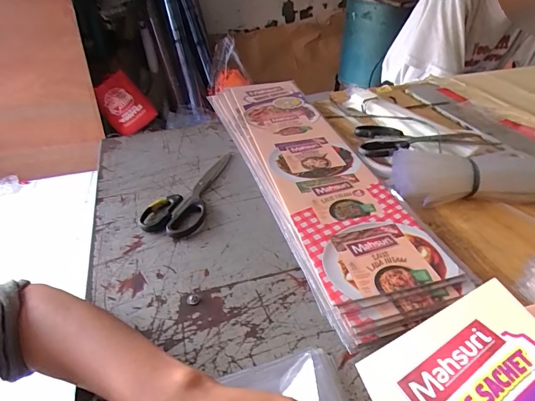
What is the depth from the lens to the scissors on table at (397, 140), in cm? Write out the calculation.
Edge pixels: (361, 144), (500, 144)
Physical span parallel to the image plane: about 19.8 cm
Apparent span = 500 - 361 = 139 px
Focal length: about 380 px
Distance = focal length * physical span / apparent span = 380 * 19.8 / 139 = 54.1 cm
